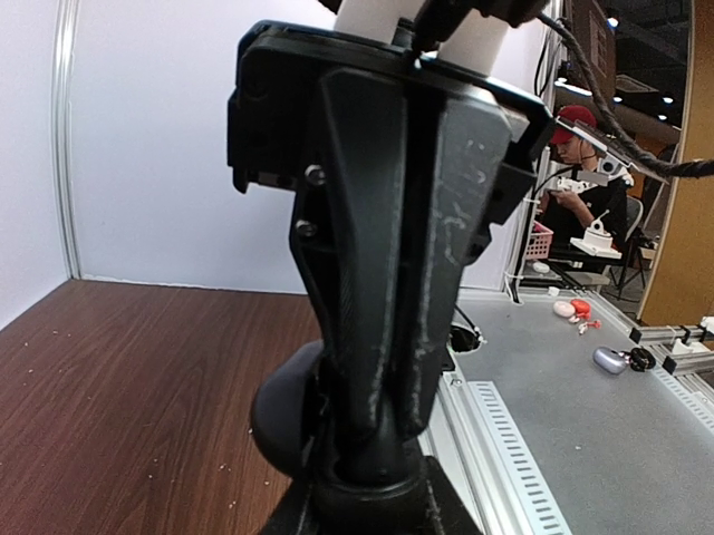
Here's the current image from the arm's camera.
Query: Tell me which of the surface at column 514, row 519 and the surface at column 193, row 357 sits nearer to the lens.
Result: the surface at column 514, row 519
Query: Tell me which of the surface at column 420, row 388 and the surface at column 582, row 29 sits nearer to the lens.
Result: the surface at column 420, row 388
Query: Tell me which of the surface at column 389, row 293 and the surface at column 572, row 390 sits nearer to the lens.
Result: the surface at column 389, row 293
